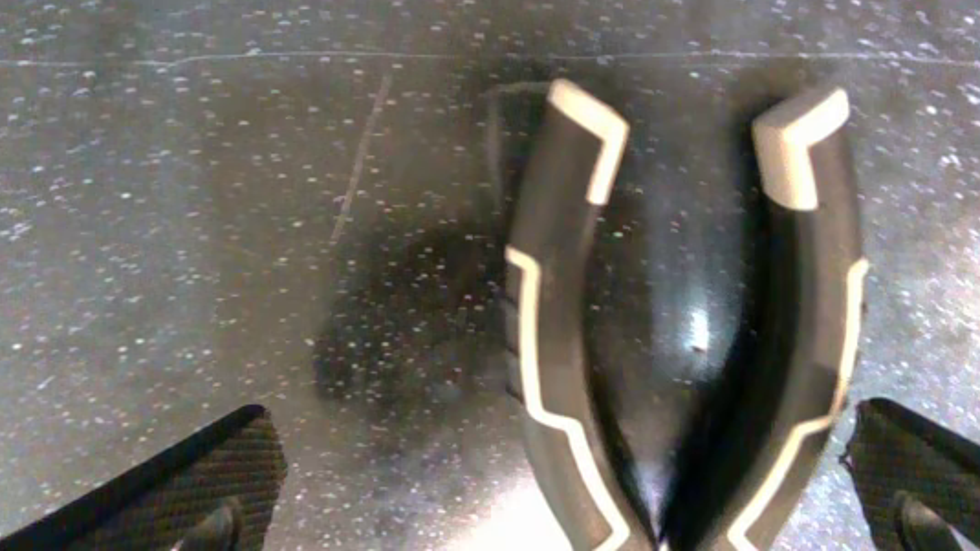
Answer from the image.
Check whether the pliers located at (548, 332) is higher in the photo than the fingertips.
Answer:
Yes.
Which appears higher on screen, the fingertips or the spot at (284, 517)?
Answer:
The fingertips.
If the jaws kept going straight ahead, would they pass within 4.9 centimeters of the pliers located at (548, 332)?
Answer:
Yes.
